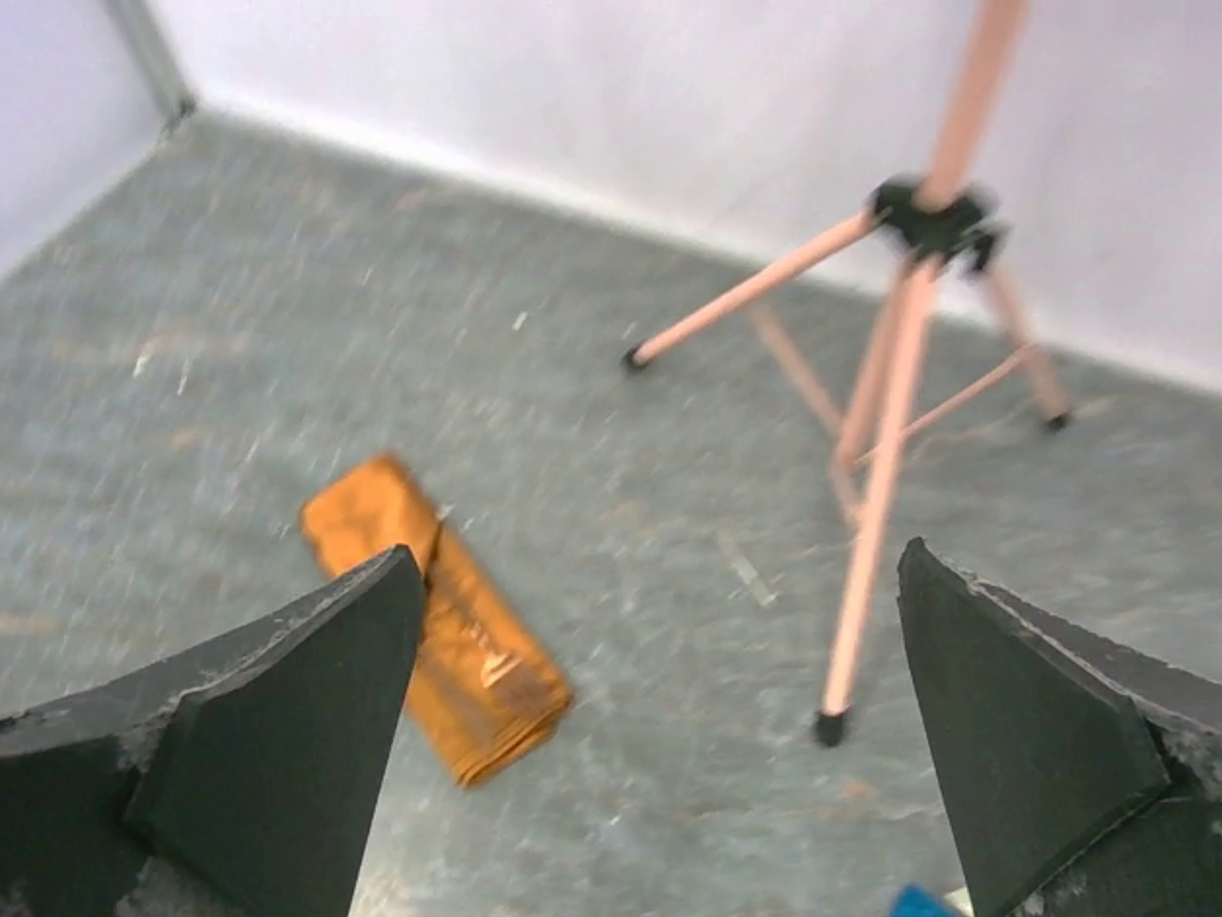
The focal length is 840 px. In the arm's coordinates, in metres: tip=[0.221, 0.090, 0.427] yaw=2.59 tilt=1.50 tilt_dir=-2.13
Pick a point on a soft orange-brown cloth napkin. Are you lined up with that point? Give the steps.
Soft orange-brown cloth napkin: at (491, 696)
Spot straight below the gripper: (652, 909)
Offset right in the image ~ -0.104 m
Offset up in the image ~ 0.121 m
Image right, in the arm's axes = (cos(yaw), sin(yaw)) = (cos(2.59), sin(2.59)) = (-0.852, 0.524)
Image up, in the arm's axes = (-sin(yaw), cos(yaw)) = (-0.524, -0.852)
Move = offset right * image right + offset up * image up = -0.104 * (-0.852, 0.524) + 0.121 * (-0.524, -0.852) = (0.025, -0.158) m
Target = tip + move = (0.221, 0.090) + (0.025, -0.158) = (0.246, -0.068) m
Length of the move = sqrt(0.025**2 + (-0.158)**2) = 0.160 m
Lined up (within 0.02 m)? 0.160 >= 0.02, so no
